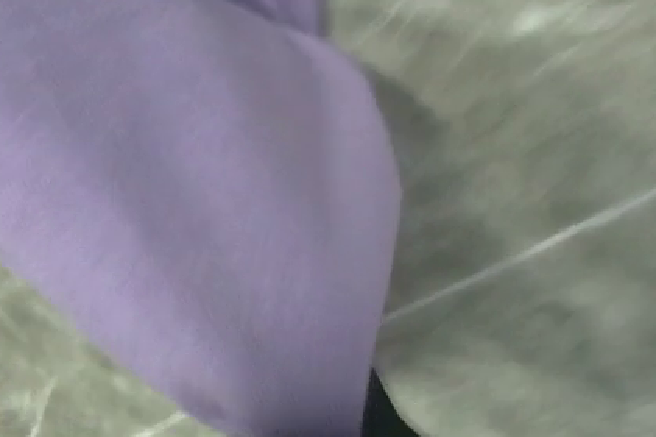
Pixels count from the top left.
the purple cloth located at (137, 124) horizontal side vs hand:
left
the purple cloth located at (137, 124) forward distance from tips along the gripper's axis:
4.2 cm
